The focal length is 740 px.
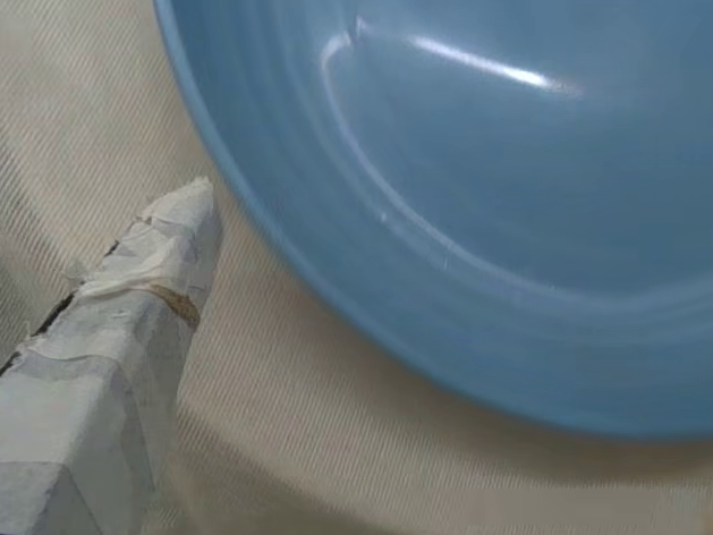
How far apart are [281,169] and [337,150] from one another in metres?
0.01

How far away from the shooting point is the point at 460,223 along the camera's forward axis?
0.510 ft

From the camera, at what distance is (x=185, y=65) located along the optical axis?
12.4 centimetres

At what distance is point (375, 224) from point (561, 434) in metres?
0.06

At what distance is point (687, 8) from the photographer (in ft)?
0.54

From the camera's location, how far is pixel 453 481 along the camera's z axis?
148mm

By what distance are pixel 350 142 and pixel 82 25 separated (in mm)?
54

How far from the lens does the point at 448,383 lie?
0.13 m

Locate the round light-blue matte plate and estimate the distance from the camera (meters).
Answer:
[566, 120], 0.161 meters

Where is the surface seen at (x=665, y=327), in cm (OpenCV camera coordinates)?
(6.8, 1.3, 15.5)

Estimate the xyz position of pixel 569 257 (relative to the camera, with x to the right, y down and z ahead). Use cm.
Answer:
(4.7, -0.2, 15.8)

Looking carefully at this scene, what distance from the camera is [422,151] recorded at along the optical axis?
0.15 metres

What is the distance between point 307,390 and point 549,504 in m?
0.06

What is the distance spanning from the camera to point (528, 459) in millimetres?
151

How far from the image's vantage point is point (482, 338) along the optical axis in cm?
14.4
